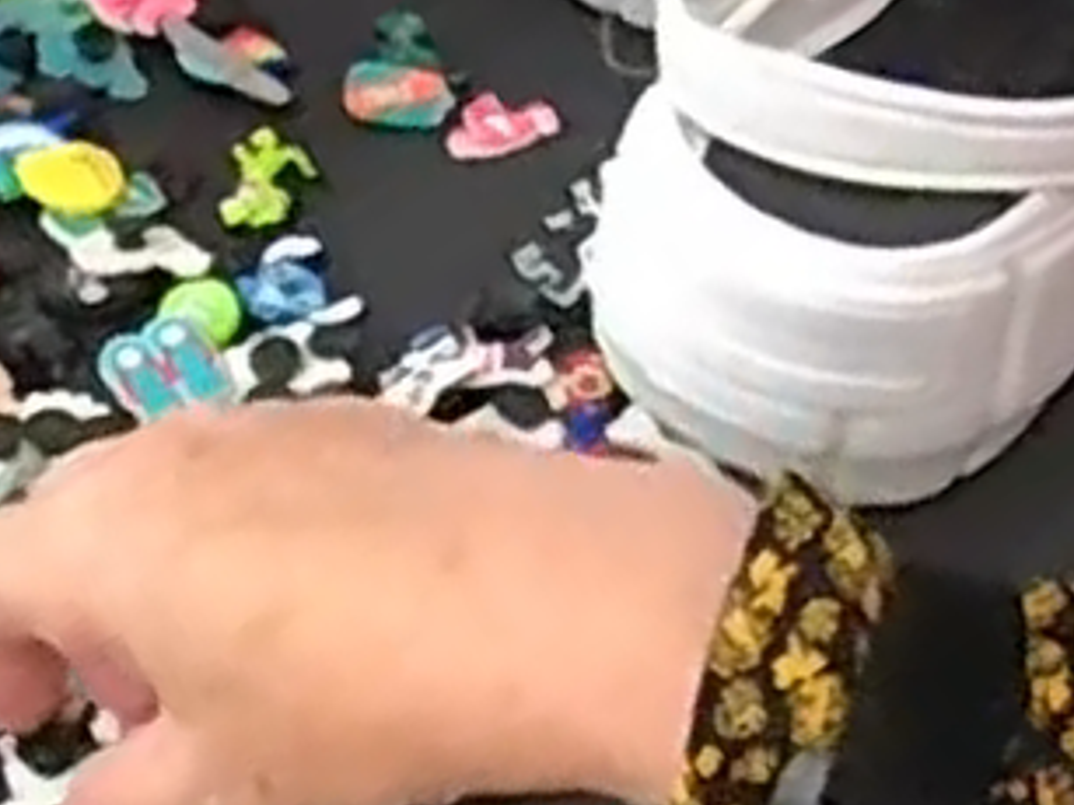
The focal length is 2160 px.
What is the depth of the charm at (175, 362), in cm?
46.9
